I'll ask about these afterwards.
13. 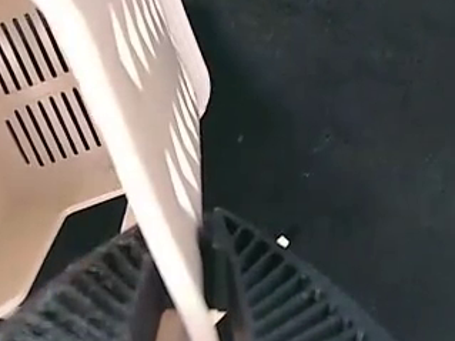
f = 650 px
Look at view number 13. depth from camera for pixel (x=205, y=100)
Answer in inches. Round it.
roughly 9in

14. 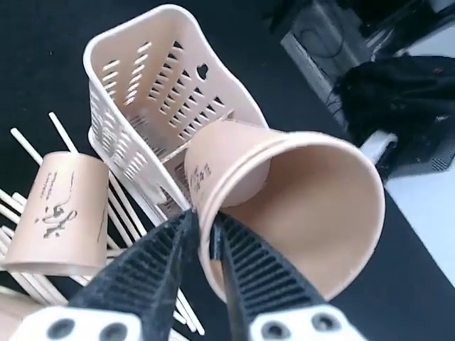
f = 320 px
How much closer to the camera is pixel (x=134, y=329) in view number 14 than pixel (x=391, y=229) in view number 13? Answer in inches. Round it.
6in

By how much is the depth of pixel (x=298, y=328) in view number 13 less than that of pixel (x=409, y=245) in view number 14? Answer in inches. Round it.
13in

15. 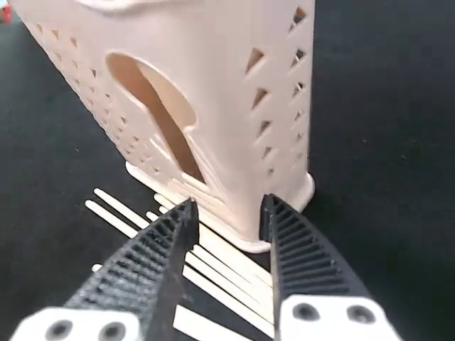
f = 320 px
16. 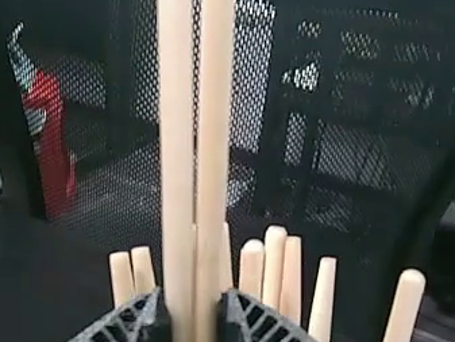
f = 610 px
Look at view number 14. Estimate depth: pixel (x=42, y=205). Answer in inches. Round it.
roughly 9in

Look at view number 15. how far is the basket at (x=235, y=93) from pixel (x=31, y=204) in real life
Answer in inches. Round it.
roughly 9in

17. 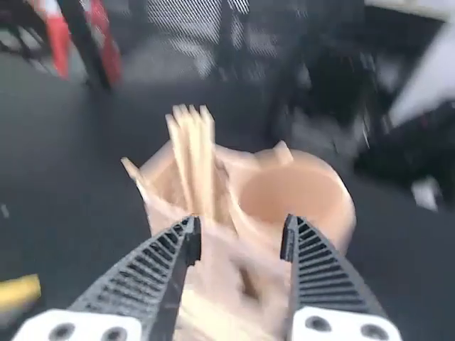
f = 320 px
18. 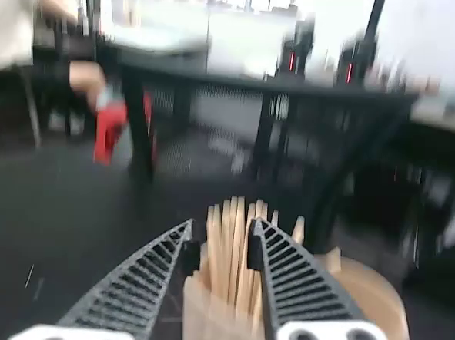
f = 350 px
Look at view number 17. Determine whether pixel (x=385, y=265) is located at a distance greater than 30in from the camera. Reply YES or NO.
NO

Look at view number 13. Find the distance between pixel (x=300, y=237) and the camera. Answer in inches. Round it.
roughly 9in

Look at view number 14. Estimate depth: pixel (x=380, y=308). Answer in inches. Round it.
roughly 16in

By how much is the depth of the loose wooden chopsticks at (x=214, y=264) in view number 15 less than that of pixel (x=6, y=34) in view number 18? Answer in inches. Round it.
56in

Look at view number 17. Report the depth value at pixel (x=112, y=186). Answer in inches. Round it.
roughly 16in

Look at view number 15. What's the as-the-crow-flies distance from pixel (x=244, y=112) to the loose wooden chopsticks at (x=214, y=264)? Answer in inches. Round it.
roughly 5in

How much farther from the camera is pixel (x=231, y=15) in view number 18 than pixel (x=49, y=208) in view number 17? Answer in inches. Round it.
77in

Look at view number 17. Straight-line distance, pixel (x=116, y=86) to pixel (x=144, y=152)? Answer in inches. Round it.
roughly 6in

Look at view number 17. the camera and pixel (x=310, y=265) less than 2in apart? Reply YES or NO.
NO

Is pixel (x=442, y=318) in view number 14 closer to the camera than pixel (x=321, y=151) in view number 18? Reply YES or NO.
YES

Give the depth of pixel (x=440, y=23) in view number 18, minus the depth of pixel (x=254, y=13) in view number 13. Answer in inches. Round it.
56in

